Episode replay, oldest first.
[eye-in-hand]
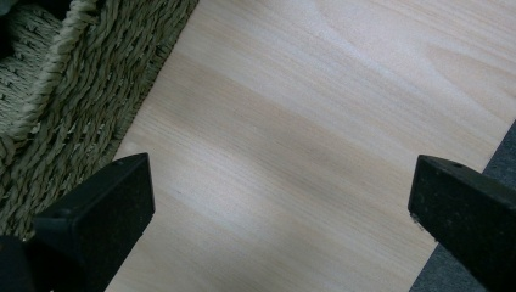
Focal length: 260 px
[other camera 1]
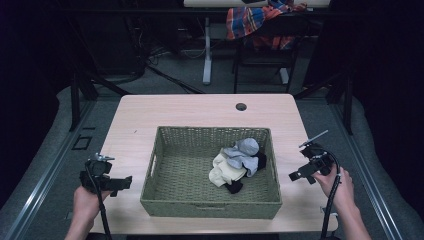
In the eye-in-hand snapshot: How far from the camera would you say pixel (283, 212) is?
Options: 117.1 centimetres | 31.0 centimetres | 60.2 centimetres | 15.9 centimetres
15.9 centimetres
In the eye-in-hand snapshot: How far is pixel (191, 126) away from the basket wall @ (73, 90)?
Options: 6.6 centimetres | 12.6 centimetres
6.6 centimetres
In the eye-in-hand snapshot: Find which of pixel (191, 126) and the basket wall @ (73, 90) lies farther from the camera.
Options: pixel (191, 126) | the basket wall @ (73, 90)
pixel (191, 126)
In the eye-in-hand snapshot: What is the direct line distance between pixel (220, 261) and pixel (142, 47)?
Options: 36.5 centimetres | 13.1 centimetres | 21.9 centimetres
13.1 centimetres
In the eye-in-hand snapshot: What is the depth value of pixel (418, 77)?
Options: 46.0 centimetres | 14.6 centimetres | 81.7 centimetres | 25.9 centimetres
14.6 centimetres
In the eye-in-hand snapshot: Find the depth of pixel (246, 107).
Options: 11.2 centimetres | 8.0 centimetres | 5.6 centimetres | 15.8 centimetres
15.8 centimetres
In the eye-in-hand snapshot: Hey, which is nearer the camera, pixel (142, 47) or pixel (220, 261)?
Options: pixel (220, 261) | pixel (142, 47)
pixel (142, 47)
